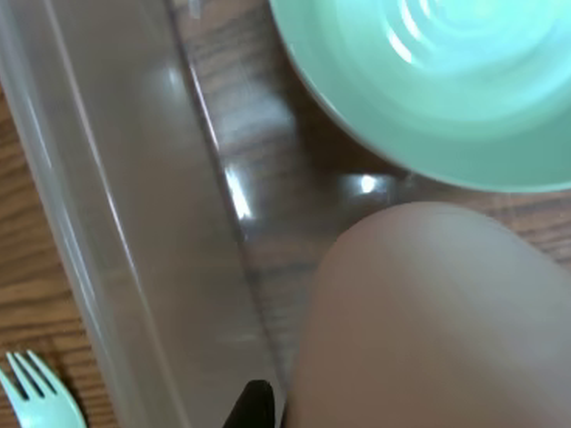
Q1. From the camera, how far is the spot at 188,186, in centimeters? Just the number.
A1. 19

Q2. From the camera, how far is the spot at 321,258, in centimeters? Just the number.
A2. 18

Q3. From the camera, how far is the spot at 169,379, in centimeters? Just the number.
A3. 19

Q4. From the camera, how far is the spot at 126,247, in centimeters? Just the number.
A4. 19

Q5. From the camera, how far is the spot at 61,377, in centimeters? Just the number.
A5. 20

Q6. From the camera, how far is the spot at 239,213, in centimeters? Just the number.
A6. 19

